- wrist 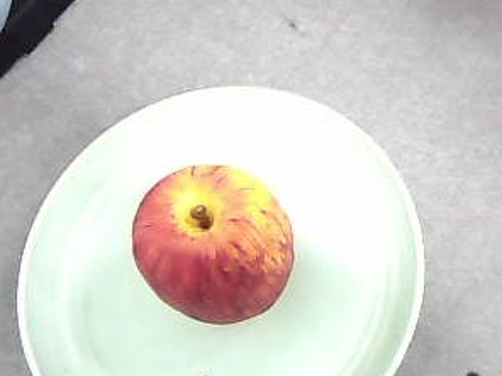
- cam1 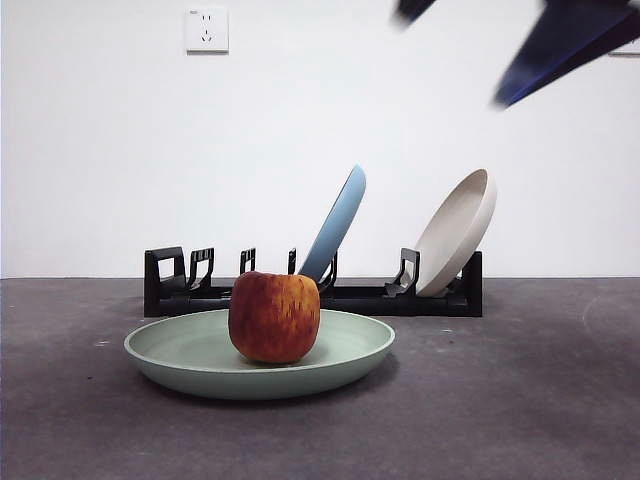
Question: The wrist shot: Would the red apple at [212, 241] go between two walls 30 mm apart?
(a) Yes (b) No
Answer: (b)

